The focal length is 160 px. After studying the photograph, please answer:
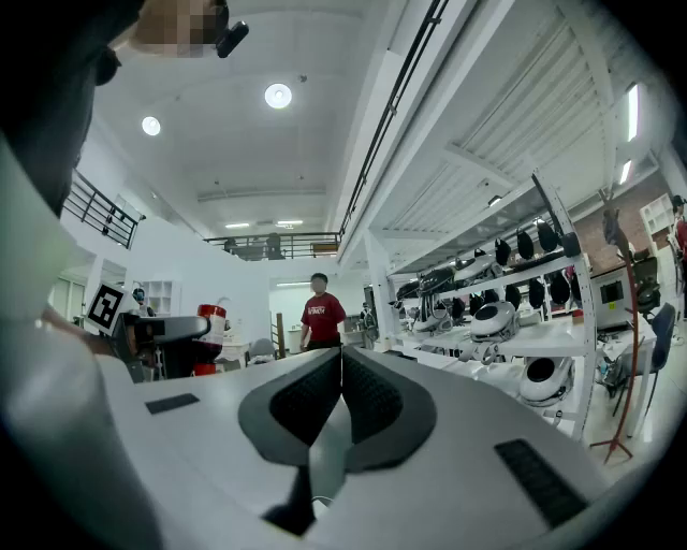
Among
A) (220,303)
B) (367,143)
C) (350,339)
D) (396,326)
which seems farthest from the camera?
(350,339)

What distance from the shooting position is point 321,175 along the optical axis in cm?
518.6

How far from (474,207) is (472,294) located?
6.516 feet

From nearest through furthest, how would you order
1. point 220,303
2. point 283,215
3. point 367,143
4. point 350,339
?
point 220,303, point 367,143, point 350,339, point 283,215

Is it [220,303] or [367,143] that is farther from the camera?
[367,143]

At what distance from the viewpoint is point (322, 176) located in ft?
17.194

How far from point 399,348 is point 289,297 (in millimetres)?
4680

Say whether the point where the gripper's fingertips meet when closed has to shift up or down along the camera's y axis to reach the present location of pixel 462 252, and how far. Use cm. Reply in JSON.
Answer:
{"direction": "up", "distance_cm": 25.5}

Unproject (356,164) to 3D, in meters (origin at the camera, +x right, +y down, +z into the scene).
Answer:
(0.309, -2.780, 3.808)

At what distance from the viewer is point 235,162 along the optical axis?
3942 millimetres

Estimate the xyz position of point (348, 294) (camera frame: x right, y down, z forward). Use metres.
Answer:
(0.118, 0.851, 5.828)

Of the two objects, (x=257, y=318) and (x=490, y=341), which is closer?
(x=490, y=341)

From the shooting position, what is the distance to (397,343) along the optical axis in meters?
1.993

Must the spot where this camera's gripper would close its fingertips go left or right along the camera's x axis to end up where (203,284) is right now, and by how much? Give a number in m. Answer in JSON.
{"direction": "left", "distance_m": 2.681}

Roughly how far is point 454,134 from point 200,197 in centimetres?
779.1

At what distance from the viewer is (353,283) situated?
5985 millimetres

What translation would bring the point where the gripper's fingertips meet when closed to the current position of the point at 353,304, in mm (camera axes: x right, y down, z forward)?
(317, 1141, 5662)

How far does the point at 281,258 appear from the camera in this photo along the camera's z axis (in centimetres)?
486.5

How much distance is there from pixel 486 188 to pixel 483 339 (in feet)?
7.885

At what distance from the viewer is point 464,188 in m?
1.954

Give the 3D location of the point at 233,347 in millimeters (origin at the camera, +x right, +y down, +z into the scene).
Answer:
(-1719, 1175, 2089)

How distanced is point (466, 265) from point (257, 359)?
2.899m

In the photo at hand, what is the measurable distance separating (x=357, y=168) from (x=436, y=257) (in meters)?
3.498

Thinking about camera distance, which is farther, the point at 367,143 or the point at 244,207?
the point at 244,207

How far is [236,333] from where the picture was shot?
2449 millimetres

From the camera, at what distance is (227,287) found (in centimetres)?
264.4

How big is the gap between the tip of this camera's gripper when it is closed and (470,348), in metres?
1.280
